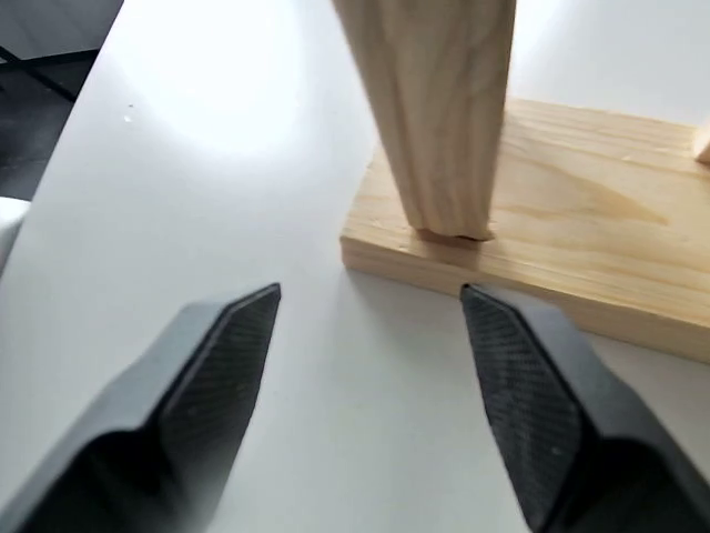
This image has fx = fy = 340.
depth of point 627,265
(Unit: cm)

14.6

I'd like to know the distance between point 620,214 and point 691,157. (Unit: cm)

6.4

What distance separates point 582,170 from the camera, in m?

0.175

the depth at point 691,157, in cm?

17.5

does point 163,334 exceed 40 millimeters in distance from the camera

Yes.

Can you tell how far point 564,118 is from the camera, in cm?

19.4

